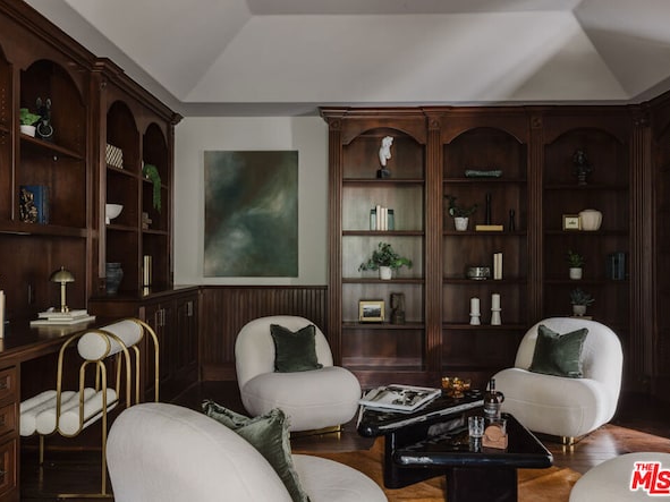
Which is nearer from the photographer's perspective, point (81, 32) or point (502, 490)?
point (502, 490)

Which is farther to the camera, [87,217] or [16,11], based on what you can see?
[87,217]

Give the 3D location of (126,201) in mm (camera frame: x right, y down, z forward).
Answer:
(-1828, -437, 5186)

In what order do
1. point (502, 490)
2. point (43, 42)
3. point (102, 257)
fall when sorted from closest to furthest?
point (502, 490), point (43, 42), point (102, 257)

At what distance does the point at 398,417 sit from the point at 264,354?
161 centimetres

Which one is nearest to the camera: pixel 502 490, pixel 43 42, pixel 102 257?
pixel 502 490

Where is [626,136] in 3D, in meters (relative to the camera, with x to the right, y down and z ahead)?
(2.85, -1.12, 5.88)

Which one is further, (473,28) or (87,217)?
(473,28)

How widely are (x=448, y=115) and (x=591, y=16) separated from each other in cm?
149

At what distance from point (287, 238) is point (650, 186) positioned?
11.9 feet

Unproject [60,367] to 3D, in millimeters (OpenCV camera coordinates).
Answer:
(-1426, 607, 3070)

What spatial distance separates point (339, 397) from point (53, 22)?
10.1ft

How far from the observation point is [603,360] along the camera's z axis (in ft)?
14.2

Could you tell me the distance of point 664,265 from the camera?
5.73m

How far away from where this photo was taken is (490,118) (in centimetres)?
592

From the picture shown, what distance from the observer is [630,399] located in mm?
5531

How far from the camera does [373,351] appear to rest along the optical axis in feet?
20.7

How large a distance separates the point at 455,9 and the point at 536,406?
3.33m

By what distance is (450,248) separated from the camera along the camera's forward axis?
6.30 metres

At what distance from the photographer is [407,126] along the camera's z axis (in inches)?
234

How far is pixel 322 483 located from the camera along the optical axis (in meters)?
2.35

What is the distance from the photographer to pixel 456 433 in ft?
10.4

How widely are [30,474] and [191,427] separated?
8.09ft
